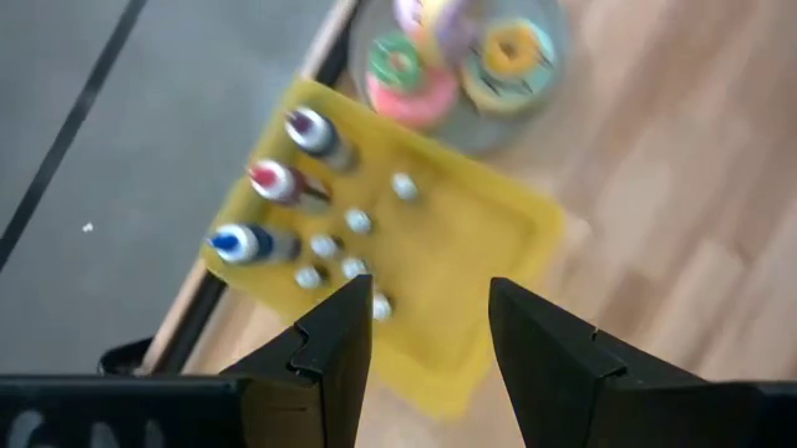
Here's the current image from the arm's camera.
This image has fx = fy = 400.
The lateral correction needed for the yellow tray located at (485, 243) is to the right.
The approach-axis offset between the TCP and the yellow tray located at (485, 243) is 9.6 in.
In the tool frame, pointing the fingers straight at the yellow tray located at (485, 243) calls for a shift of 2.6 in right and 3.3 in down.
